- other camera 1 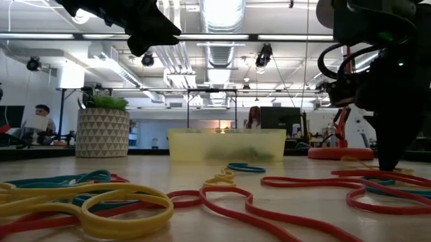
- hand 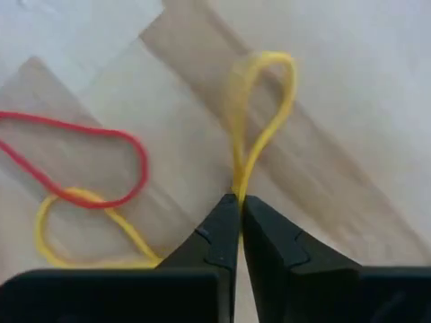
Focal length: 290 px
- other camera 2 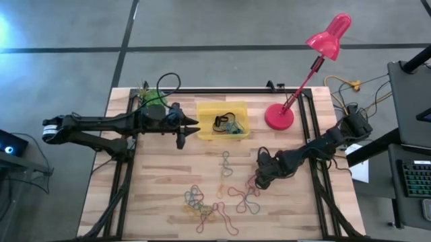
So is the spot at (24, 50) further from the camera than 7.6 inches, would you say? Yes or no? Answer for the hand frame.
No
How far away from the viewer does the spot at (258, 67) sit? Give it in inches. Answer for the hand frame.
Its depth is about 3.9 inches.
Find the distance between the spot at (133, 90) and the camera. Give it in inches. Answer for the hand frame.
Estimated at 3.9 inches.
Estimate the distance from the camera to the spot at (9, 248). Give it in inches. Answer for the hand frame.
Approximately 4.3 inches.
